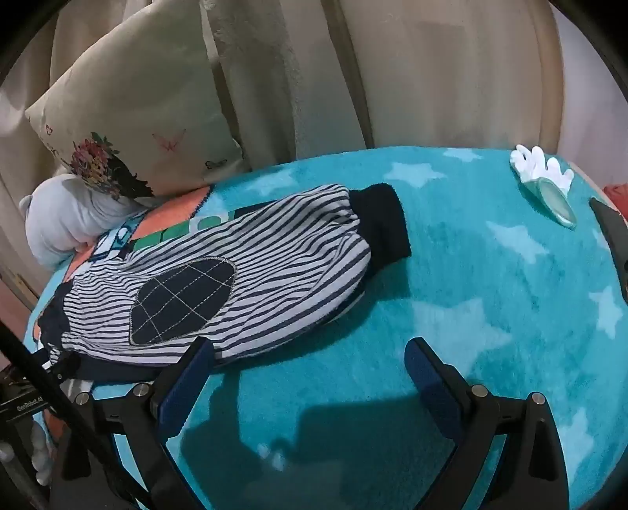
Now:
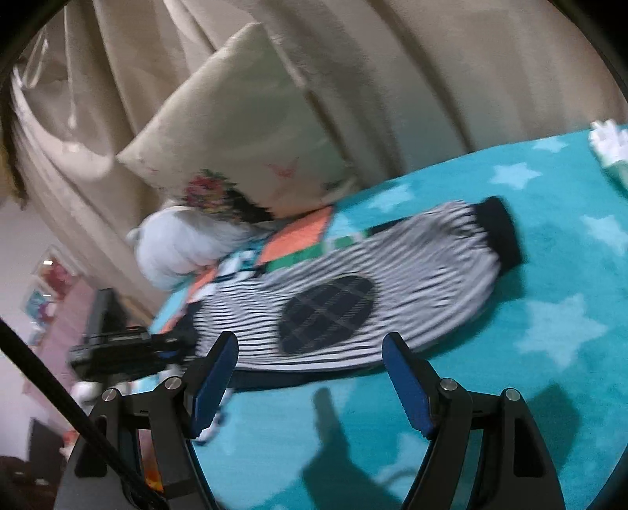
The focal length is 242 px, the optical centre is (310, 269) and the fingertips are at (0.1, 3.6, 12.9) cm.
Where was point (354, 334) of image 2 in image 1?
[205, 325]
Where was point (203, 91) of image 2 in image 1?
[115, 46]
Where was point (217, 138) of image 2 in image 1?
[114, 98]
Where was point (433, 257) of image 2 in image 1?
[298, 243]
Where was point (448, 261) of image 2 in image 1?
[314, 249]
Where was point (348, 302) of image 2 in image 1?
[206, 288]
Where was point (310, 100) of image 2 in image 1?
[216, 73]
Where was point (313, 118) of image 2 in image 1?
[214, 92]
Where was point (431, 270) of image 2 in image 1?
[294, 258]
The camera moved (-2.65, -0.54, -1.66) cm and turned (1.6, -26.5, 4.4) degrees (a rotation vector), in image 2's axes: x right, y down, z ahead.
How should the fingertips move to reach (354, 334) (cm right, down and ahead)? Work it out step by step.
In image 1: (205, 325)
Lens distortion: too large to triangulate
Depth ≈ 16.3 cm
Right of the camera ≈ 3.1 cm
Down from the camera ≈ 4.5 cm
Offset = (right, down, depth) − fingertips = (3.1, 4.5, 16.3) − (0.1, 3.6, 12.9) = (3.0, 0.9, 3.4) cm
If I closed now, would that point be between the fingertips? no
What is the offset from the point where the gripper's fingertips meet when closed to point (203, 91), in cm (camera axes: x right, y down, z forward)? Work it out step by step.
In image 1: (115, 46)
Lens distortion: too large to triangulate
Depth ≈ 19.1 cm
Right of the camera ≈ -11.7 cm
Down from the camera ≈ -19.5 cm
Offset = (right, down, depth) − fingertips = (-11.7, -19.5, 19.1) − (0.1, 3.6, 12.9) = (-11.8, -23.1, 6.2) cm
If I closed now, would that point be between the fingertips? no
